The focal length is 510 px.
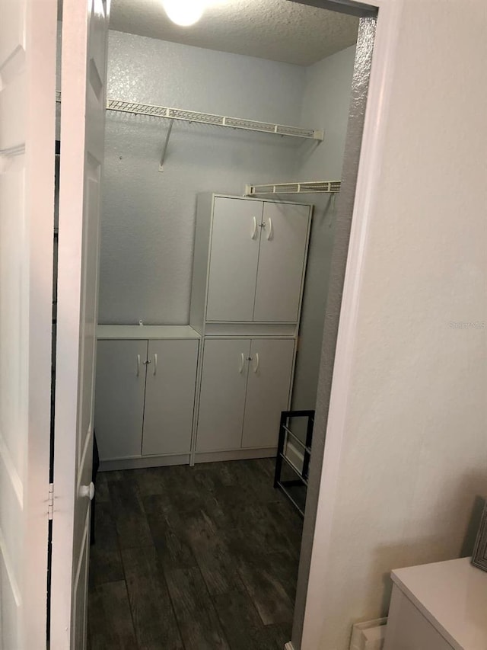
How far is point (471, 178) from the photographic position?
1521mm

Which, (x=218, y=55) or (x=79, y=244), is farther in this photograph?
(x=218, y=55)

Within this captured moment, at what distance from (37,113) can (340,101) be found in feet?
8.44

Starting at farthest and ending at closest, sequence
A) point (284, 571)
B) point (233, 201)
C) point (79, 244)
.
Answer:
point (233, 201)
point (284, 571)
point (79, 244)

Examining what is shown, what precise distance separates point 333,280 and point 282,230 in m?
1.68

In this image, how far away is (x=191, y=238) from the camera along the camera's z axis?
11.3 feet

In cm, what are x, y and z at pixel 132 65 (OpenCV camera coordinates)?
(-67, -157, 309)

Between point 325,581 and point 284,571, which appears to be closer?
point 325,581

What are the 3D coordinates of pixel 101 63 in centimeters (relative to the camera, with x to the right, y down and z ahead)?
(-32, -59, 115)

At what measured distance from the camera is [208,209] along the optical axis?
311 centimetres

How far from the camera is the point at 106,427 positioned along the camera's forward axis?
10.0ft

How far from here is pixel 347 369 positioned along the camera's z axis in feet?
5.05

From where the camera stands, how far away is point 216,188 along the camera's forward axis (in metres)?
3.44

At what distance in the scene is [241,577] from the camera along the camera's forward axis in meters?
2.33

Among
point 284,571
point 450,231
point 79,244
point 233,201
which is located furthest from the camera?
point 233,201

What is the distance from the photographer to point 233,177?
347 cm

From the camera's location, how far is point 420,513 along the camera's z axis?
176 centimetres

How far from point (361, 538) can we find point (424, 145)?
1252 millimetres

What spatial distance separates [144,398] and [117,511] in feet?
2.23

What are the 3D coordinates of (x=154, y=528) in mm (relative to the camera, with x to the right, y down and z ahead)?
(-458, 1041, 2623)

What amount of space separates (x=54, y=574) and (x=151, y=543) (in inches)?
62.9

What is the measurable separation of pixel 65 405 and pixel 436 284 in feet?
3.77

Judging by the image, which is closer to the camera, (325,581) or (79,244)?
(79,244)
